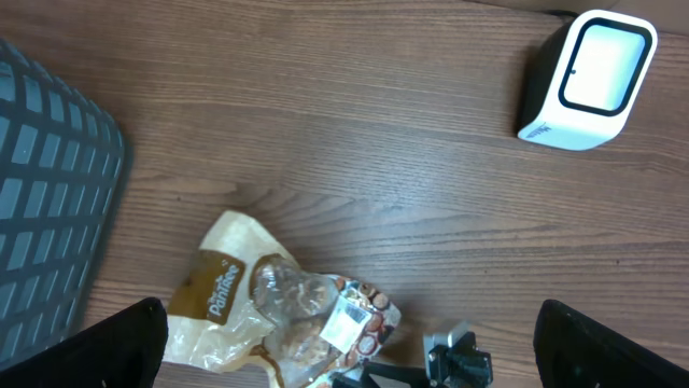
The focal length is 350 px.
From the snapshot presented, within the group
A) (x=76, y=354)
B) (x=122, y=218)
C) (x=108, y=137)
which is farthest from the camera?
(x=122, y=218)

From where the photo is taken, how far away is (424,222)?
0.402 m

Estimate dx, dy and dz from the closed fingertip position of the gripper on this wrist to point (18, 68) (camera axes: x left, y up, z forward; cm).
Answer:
(21.2, 11.7, 13.0)

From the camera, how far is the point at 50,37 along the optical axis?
397 mm

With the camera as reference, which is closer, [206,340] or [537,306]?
[206,340]

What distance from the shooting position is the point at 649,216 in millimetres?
413

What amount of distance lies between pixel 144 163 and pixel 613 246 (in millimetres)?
552

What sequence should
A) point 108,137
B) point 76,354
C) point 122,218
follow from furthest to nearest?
1. point 122,218
2. point 108,137
3. point 76,354

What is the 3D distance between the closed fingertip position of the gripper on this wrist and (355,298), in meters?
0.282

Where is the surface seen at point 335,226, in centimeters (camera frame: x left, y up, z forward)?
(1.3, -3.5, 39.7)

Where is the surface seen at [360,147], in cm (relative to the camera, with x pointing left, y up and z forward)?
(-1.5, 5.6, 40.4)

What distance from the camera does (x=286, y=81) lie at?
0.405m

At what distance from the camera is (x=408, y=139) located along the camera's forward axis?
1.335 ft

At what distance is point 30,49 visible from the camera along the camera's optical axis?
15.58 inches

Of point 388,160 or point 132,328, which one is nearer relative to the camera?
point 132,328

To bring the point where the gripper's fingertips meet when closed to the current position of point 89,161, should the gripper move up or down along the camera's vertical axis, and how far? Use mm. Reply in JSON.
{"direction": "up", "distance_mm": 64}

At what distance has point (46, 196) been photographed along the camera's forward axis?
0.259 meters

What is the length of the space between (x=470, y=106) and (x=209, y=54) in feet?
1.023

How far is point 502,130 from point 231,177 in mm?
319

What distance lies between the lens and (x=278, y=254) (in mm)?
374

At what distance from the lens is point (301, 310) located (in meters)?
0.362

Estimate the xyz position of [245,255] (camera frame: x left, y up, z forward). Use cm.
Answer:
(10.2, -6.1, 35.4)

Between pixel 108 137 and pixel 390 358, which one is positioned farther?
pixel 390 358

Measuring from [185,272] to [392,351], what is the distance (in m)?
0.248

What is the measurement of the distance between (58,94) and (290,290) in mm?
257

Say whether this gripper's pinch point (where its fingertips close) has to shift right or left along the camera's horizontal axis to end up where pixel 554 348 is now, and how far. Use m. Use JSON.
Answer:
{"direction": "right", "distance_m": 0.051}

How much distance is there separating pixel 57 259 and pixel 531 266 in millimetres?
472
